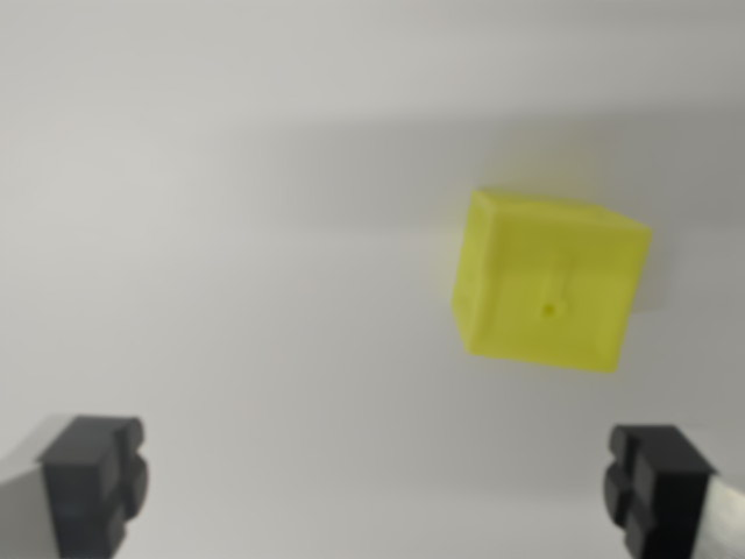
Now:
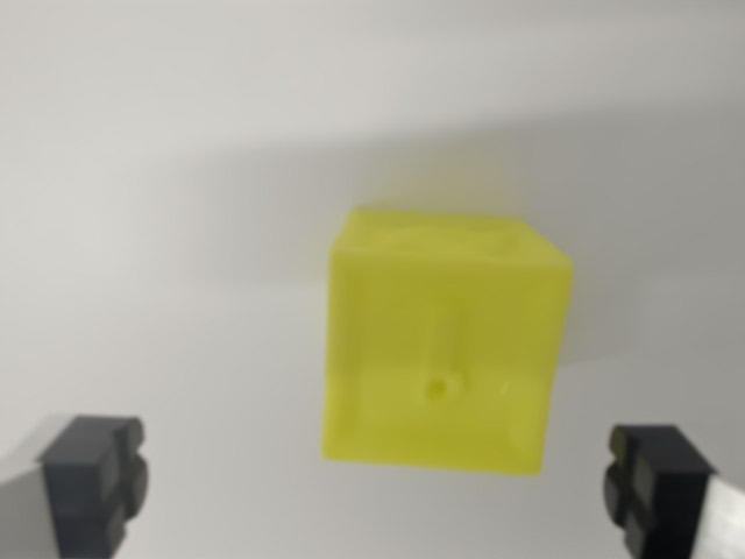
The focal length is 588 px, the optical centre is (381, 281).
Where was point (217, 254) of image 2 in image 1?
[374, 217]
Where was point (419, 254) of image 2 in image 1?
[546, 220]
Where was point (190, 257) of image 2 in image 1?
[355, 219]
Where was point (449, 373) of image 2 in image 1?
[559, 299]
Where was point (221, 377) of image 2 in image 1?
[364, 309]
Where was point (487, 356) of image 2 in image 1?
[585, 290]
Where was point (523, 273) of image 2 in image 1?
[615, 235]
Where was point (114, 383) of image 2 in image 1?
[285, 308]
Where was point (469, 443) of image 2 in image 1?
[566, 349]
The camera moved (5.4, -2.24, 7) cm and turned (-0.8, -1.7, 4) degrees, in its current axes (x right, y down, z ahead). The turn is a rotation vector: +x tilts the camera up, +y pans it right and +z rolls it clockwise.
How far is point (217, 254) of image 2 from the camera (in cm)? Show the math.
Match in image 1: (374, 217)
Lens distortion: small
With the camera's turn undone = (374, 217) rotated by (0.8, 1.7, -4) degrees = (387, 209)
Shift in x = 387 − 217 = 170 px
Pixels from centre = 387 − 381 = 6 px
Depth = (focal length × move right − pixels from centre × move ahead) ÷ shift = (588 × 5.4 − 6 × 7) ÷ 170 = (3175.2 − 42) ÷ 170 = 3133.2 ÷ 170 = 18.4 cm
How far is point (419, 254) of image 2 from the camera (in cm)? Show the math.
Match in image 1: (546, 220)
Lens distortion: small
With the camera's turn undone = (546, 220) rotated by (0.8, 1.7, -4) degrees = (560, 199)
Shift in x = 560 − 419 = 141 px
Pixels from centre = 560 − 381 = 179 px
Depth = (focal length × move right − pixels from centre × move ahead) ÷ shift = (588 × 5.4 − 179 × 7) ÷ 141 = (3175.2 − 1253) ÷ 141 = 1922.2 ÷ 141 = 13.6 cm
